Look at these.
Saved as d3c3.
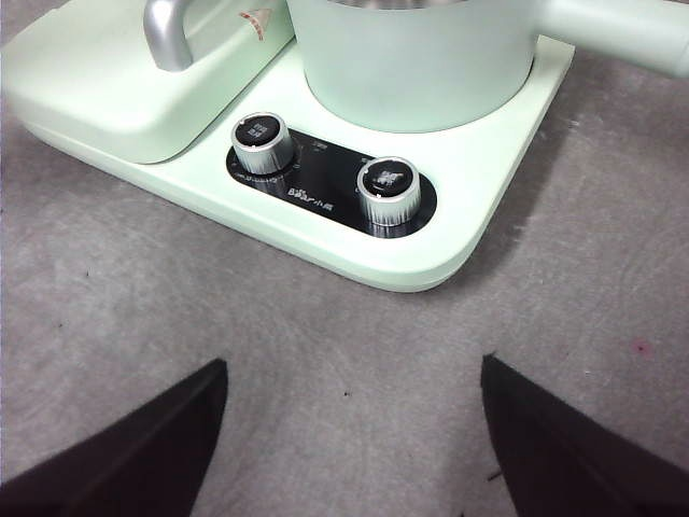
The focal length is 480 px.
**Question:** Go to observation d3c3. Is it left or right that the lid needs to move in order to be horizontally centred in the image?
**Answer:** right

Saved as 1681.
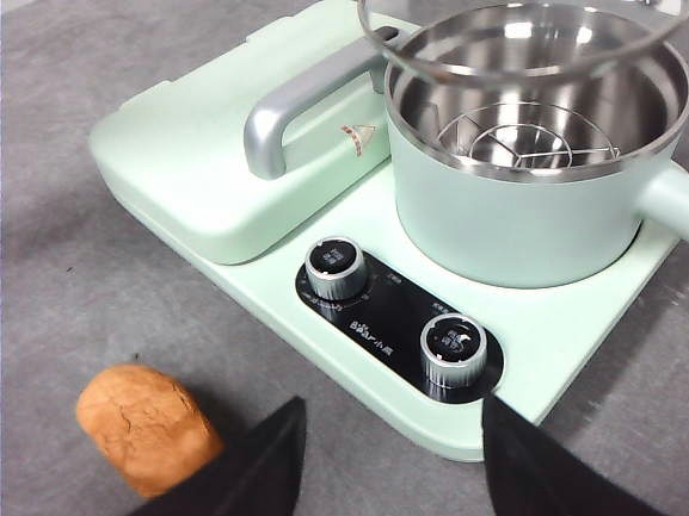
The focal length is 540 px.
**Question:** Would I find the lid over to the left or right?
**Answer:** right

